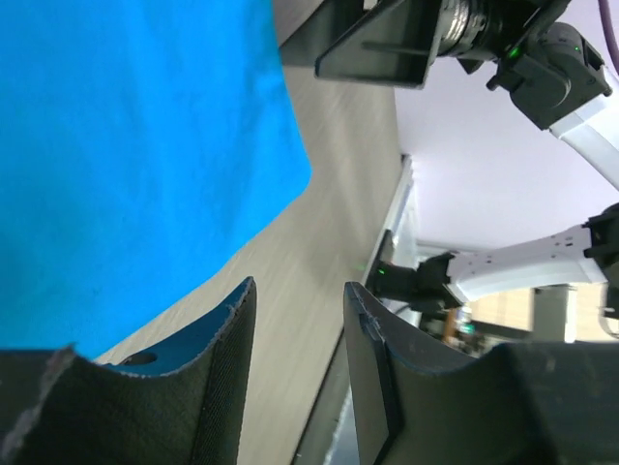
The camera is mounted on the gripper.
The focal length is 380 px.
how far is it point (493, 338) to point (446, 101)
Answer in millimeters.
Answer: 3606 millimetres
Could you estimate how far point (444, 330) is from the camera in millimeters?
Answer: 2947 millimetres
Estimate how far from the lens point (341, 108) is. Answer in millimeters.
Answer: 474 millimetres
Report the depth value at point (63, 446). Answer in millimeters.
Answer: 33 millimetres
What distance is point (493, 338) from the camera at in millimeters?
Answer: 3713 millimetres
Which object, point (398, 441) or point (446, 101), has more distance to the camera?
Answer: point (446, 101)
